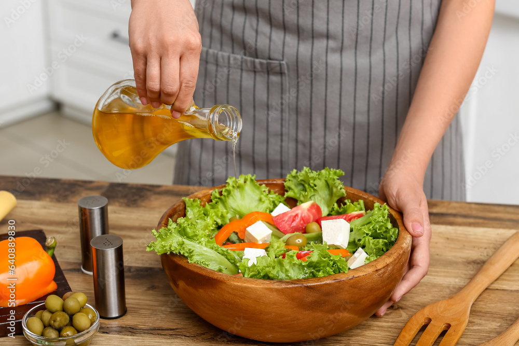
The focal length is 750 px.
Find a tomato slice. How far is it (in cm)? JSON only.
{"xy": [298, 218], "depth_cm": 96.3}
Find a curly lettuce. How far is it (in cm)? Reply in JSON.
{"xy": [315, 187], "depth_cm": 101.3}
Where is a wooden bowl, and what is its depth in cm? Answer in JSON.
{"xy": [286, 297], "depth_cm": 76.5}
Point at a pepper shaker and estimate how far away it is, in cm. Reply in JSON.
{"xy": [109, 276], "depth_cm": 85.4}
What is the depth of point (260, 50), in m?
1.16
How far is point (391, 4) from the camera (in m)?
1.13
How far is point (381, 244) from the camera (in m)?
0.88
